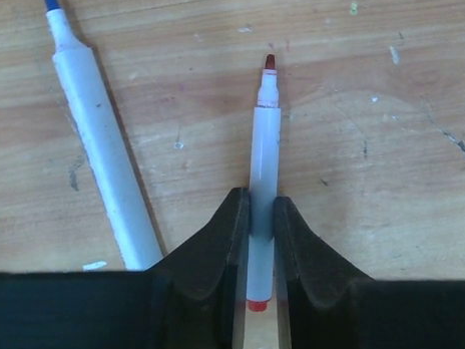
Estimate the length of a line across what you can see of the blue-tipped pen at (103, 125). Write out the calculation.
True size ≈ 1.3 cm
Opposite edges: (78, 135), (117, 121)
Apparent size = √((117 − 78)² + (135 − 121)²) = 41 px
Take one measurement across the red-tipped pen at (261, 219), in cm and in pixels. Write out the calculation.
True size ≈ 8.8 cm
Opposite edges: (258, 311), (269, 56)
Apparent size = √((269 − 258)² + (311 − 56)²) = 255 px
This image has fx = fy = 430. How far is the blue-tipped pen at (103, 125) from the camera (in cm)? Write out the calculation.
Distance from the camera = focal length × true size / apparent size = 430 × 1.3 / 41 = 13.6 cm
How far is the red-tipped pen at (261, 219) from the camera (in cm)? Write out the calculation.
Distance from the camera = focal length × true size / apparent size = 430 × 8.8 / 255 = 14.8 cm
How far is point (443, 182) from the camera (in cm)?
15.3
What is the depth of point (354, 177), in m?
0.152
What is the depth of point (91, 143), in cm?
13.9
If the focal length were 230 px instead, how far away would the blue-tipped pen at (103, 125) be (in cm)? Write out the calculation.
Distance from the camera = focal length × true size / apparent size = 230 × 1.3 / 41 = 7.3 cm
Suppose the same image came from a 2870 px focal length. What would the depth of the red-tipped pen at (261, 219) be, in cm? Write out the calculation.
Distance from the camera = focal length × true size / apparent size = 2870 × 8.8 / 255 = 99.0 cm
